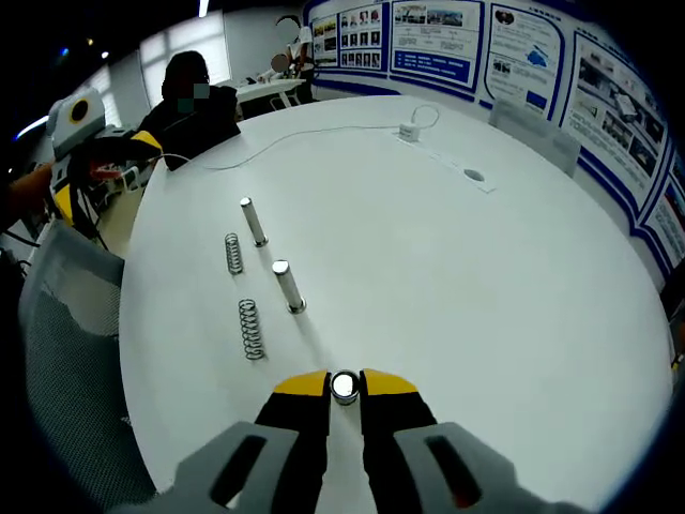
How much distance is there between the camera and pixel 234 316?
0.18 meters

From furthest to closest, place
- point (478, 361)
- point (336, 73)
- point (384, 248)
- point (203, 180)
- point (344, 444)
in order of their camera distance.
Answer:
point (336, 73), point (203, 180), point (384, 248), point (478, 361), point (344, 444)

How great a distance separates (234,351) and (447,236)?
0.822 ft

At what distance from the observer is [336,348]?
0.17 metres

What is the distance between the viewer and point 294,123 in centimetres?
51.7

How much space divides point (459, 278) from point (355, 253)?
11.0 centimetres

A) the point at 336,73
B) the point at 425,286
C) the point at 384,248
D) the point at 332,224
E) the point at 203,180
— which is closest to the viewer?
the point at 425,286

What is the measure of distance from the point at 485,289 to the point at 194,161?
637 mm

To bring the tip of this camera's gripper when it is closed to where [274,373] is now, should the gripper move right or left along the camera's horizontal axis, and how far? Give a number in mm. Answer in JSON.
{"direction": "left", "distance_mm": 60}

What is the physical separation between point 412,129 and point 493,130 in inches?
21.05

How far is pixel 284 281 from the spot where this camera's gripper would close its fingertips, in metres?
0.07

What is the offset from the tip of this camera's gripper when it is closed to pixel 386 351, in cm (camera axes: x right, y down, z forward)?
(2.8, 0.6, 4.0)

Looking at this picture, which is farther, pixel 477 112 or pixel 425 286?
pixel 477 112

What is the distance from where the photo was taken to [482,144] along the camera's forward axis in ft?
1.53

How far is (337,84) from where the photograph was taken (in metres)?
2.89

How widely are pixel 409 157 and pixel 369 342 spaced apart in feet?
1.10

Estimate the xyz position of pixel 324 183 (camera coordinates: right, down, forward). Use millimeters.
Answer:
(-31, -117, 309)

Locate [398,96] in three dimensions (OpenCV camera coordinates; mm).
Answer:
(244, -783, 817)

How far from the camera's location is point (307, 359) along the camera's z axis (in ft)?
0.53

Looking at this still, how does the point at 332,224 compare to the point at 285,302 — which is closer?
the point at 285,302

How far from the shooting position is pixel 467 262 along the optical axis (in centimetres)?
21.9

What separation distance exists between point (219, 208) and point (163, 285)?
0.14m

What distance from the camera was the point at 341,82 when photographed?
9.188 feet

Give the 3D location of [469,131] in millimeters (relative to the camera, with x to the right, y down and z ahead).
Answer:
(381, -414, 532)

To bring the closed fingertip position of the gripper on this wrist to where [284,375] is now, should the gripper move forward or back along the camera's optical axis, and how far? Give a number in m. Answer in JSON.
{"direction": "forward", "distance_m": 0.028}

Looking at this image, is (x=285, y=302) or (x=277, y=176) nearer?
(x=285, y=302)

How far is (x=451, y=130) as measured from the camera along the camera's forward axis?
1.681 ft
